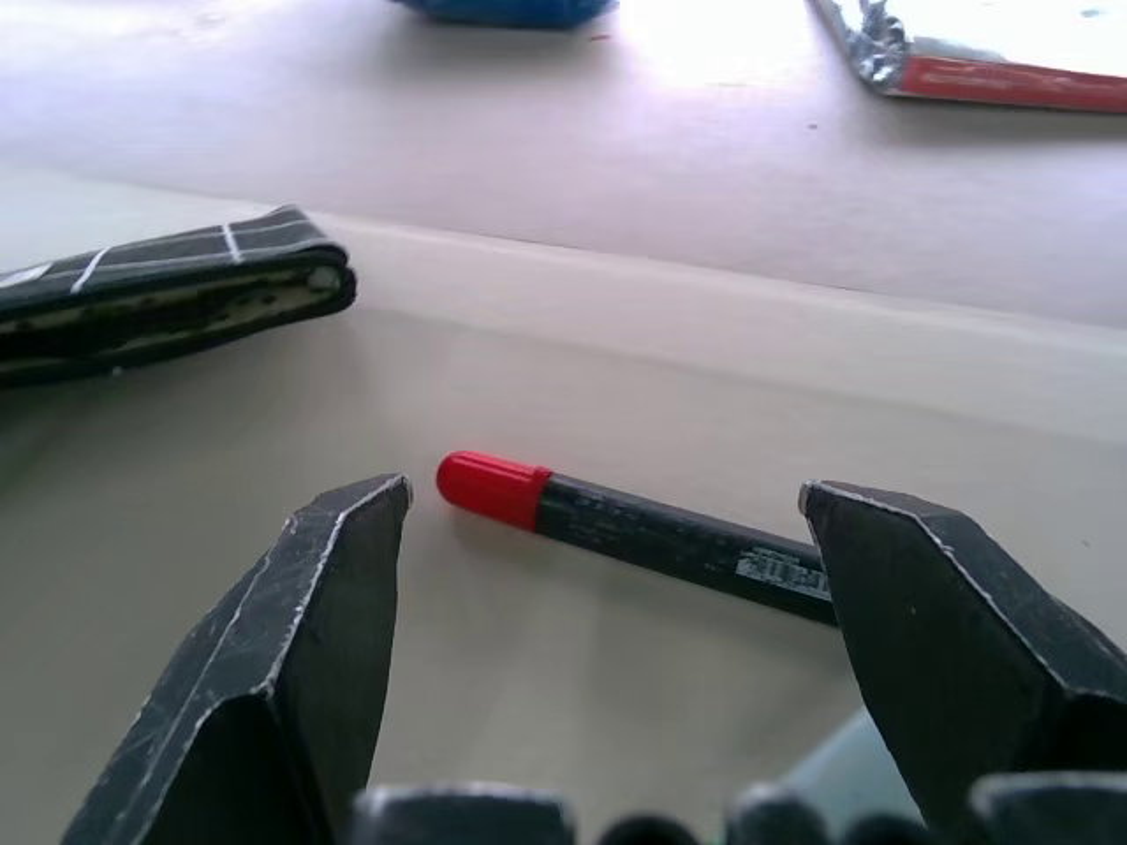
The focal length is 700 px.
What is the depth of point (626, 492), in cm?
20.6
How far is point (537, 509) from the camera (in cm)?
19.2
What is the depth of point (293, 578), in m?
0.067
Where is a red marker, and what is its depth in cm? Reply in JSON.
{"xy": [622, 523], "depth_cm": 18.8}
